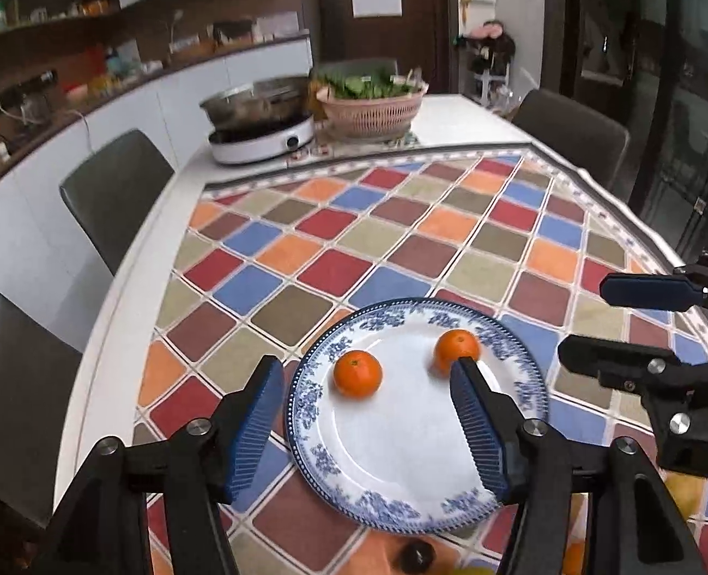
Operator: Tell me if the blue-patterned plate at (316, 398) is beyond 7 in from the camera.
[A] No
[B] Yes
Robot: [B]
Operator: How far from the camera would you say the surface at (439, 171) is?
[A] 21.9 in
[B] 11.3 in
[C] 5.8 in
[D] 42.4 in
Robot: [A]
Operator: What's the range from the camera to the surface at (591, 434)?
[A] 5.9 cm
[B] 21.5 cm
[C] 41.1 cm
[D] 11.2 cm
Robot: [B]
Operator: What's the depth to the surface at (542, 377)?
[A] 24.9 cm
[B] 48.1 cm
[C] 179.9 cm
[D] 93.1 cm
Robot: [A]
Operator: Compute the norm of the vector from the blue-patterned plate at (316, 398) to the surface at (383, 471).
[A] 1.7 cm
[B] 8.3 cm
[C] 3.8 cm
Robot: [B]
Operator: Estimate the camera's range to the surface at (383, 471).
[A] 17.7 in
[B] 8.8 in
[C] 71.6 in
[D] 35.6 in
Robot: [B]
